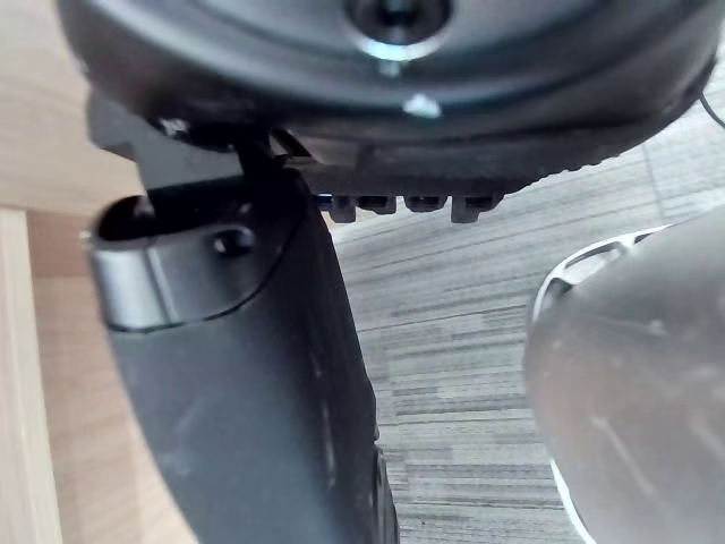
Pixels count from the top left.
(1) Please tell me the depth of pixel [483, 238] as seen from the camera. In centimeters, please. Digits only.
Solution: 55.4
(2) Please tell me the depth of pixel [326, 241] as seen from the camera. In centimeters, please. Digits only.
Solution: 6.6
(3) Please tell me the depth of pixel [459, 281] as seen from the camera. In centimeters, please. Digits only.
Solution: 57.2
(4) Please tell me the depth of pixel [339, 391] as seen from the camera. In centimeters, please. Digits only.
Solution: 6.2
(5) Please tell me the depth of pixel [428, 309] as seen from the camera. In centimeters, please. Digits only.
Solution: 59.7
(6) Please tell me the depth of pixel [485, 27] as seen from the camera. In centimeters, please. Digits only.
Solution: 3.9
